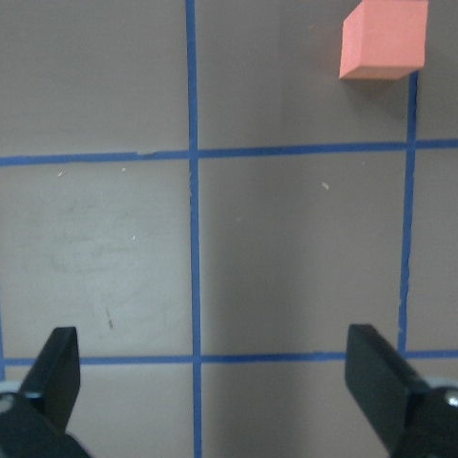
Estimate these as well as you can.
the orange block at pixel (385, 31) target offset from the fingertips: 6.9 inches right, 6.5 inches up, 12.0 inches forward
